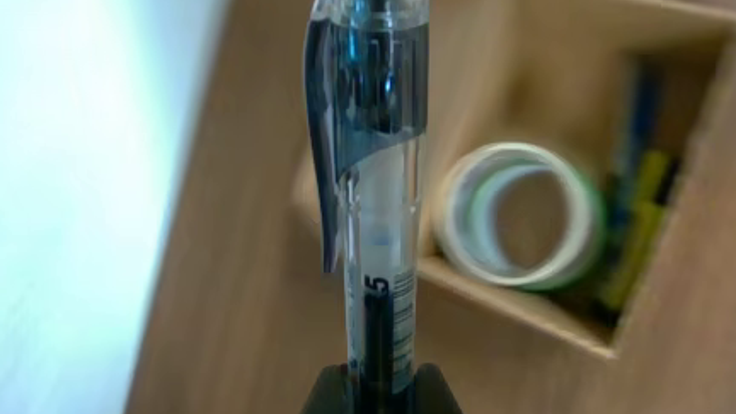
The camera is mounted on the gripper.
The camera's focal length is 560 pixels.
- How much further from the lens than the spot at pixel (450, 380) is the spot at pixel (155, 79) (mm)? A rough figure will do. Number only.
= 86
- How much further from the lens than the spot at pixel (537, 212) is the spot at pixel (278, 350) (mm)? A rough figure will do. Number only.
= 105
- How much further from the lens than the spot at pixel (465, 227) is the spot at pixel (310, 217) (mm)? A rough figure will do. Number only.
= 123
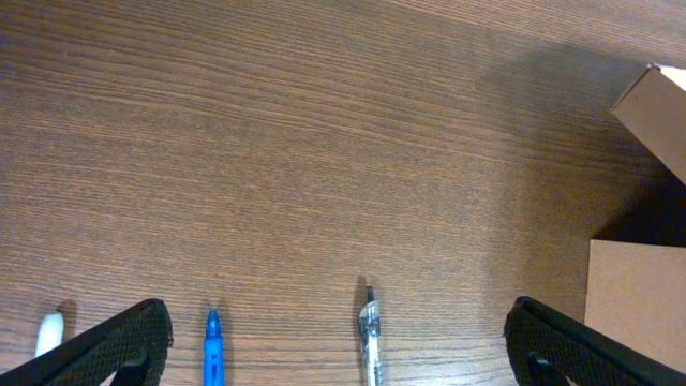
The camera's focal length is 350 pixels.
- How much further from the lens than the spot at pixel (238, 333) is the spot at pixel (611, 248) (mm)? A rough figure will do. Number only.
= 36
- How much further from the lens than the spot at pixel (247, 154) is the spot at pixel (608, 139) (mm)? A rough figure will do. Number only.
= 57
